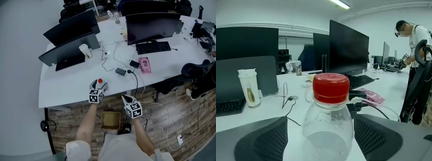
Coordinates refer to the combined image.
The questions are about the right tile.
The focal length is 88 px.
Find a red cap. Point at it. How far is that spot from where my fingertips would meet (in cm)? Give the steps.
Where the fingertips would meet: at (326, 115), depth ≈ 11.0 cm
Red cap: at (331, 88), depth ≈ 6.6 cm
Forward = object depth − fingertip depth = 6.6 − 11.0 = -4.4 cm
Right of the fingertips ≈ 0.0 cm
Down from the fingertips ≈ -4.4 cm
Total distance = √(forward² + right² + down²) = √((-4.4)² + 0.0² + (-4.4)²) = 6.2 cm
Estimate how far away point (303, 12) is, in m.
3.00
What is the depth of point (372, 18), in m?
2.96
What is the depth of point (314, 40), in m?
0.81
